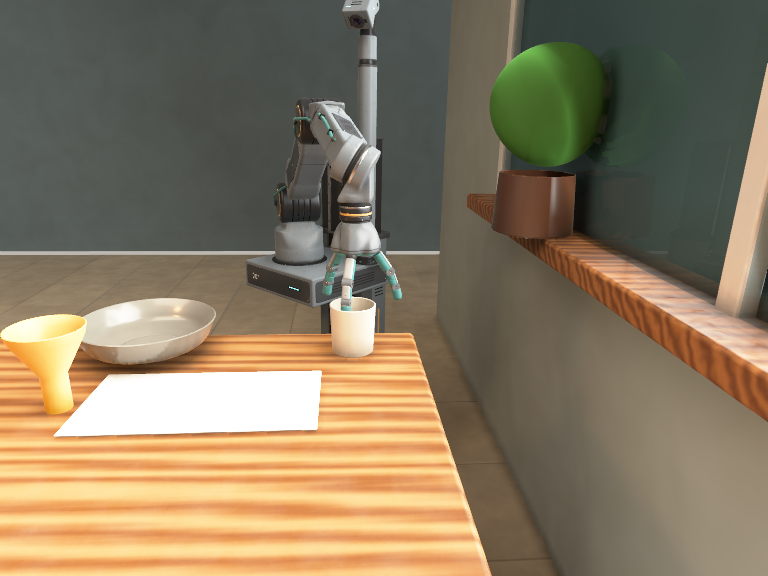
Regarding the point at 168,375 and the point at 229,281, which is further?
the point at 229,281

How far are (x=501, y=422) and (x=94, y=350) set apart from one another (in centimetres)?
175.2

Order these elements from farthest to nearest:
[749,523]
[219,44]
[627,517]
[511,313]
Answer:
[219,44], [511,313], [627,517], [749,523]

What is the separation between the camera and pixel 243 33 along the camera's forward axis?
4.93m

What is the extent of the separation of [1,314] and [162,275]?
1228 mm

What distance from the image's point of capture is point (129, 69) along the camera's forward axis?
16.231ft

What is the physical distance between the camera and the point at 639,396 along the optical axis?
1.21 meters

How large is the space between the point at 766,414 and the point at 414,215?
16.333ft

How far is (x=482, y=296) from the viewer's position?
2555mm

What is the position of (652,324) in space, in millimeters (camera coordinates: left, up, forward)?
(-455, -62, 912)

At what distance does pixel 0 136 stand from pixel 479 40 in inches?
186.62

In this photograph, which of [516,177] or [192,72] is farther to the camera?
[192,72]

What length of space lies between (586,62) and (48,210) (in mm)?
5496

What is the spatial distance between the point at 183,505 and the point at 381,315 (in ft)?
4.02

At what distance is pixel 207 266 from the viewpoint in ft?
16.25

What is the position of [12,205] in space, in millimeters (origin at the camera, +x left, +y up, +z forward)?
(3612, 802, 5230)

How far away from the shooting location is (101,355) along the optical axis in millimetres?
879

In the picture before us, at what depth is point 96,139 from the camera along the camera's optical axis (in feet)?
16.76

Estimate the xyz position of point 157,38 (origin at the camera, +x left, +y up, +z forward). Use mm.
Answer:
(2058, 2267, 4888)

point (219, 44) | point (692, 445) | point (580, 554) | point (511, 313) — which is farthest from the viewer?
point (219, 44)

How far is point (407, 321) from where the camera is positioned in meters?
3.70

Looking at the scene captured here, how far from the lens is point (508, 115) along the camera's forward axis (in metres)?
1.32
